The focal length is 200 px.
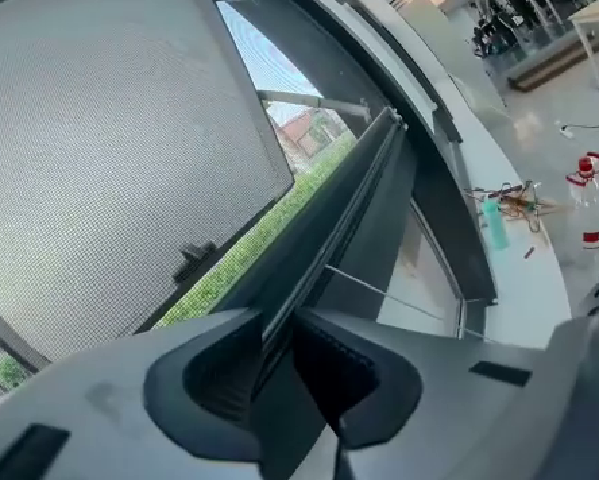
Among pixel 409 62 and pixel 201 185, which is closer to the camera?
pixel 201 185

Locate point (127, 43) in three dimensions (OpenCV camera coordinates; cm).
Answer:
(-36.0, -40.6, 21.8)

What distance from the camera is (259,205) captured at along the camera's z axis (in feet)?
1.833

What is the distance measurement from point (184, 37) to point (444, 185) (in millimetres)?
756

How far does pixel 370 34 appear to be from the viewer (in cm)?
115.2

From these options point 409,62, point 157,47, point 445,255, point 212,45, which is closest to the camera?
point 157,47

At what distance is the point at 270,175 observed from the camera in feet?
1.896

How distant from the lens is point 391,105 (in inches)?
14.35

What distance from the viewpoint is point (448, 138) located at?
1467mm

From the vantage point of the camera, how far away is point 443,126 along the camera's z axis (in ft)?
4.695

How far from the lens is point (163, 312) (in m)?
0.375

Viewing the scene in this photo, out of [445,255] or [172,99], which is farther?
[445,255]

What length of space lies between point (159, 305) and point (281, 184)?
46.1 centimetres

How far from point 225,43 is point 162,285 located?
0.645m

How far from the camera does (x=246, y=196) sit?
52.4 centimetres

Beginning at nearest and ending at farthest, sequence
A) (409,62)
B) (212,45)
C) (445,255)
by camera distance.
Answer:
(212,45) → (445,255) → (409,62)

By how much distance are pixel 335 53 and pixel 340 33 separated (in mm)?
50

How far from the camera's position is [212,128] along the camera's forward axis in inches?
16.65

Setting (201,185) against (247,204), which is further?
(247,204)

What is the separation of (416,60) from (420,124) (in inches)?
103.39

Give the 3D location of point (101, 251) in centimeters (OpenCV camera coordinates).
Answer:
(-36.0, 3.5, 28.0)

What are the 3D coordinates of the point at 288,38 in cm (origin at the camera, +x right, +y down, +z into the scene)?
(-1.6, -47.8, 34.6)

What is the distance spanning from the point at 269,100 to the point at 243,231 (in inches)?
14.87
